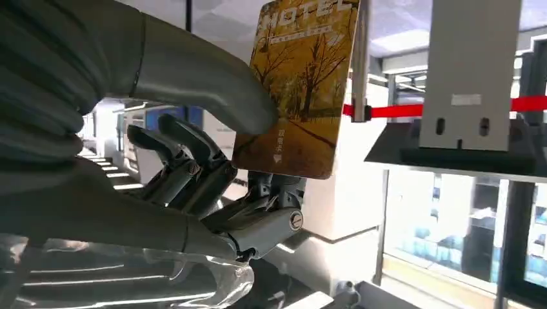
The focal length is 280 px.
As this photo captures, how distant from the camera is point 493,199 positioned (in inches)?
105.58

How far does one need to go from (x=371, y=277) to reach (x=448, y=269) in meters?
0.846

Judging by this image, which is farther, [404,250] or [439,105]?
[404,250]

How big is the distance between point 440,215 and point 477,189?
45.6cm

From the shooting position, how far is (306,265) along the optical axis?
10.070ft

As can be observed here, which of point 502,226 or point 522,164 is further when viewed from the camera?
point 502,226

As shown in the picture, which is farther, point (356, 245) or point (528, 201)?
point (356, 245)

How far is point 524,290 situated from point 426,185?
47.30 inches

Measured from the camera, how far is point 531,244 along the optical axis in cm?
242.5

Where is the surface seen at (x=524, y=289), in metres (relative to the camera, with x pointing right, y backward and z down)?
(2.214, -2.449, 1.179)

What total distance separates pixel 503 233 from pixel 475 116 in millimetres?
2547

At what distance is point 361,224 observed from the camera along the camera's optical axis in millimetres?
3152

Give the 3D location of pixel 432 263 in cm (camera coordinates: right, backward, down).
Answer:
(177.4, -310.1, 120.6)

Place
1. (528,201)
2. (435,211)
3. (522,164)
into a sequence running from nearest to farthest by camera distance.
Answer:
1. (522,164)
2. (528,201)
3. (435,211)

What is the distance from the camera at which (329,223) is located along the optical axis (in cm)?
285.8

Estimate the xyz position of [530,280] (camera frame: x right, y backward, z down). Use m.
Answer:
(2.254, -2.437, 1.099)

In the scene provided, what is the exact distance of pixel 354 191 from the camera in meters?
2.996

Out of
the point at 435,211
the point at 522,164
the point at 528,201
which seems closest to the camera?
the point at 522,164

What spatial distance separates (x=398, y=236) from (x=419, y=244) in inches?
9.79

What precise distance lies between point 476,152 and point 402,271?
10.421 feet

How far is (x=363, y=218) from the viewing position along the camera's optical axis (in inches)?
124.57

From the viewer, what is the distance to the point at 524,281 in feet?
8.046

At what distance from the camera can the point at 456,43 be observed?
75.3 cm
